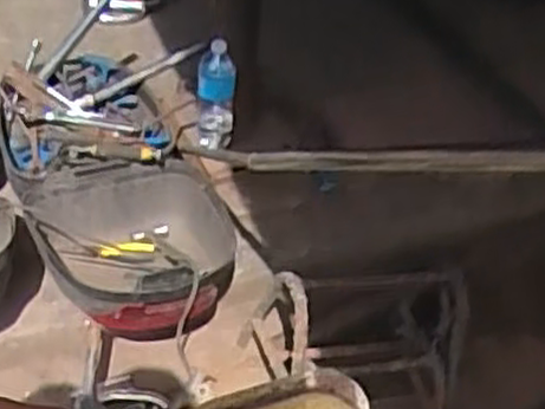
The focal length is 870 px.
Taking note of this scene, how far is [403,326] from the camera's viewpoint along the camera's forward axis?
5.770 feet

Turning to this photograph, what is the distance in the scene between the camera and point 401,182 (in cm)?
190.6

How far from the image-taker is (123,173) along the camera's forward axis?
171.7 centimetres

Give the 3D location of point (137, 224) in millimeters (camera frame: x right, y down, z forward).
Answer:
(-267, 39, 1714)

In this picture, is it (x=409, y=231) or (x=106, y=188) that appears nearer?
(x=106, y=188)

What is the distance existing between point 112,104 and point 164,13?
0.433m

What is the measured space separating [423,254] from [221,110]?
0.535 m

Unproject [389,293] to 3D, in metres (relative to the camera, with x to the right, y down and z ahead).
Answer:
(0.228, 0.174, 1.689)

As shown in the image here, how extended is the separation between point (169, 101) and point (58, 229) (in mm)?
397

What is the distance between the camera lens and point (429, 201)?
6.446 ft

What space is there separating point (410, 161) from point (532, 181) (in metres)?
1.274

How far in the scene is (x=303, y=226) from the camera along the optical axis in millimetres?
1884

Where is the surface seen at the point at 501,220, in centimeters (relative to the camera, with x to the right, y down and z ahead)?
(52.8, 3.8, 201.2)

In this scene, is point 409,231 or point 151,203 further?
point 409,231

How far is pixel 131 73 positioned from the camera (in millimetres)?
1878

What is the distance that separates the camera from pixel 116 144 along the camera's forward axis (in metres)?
1.734

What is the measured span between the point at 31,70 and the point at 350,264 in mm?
790

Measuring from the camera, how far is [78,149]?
172.1 cm

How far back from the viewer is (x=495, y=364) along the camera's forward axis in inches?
74.81

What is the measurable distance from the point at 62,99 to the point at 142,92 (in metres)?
0.168
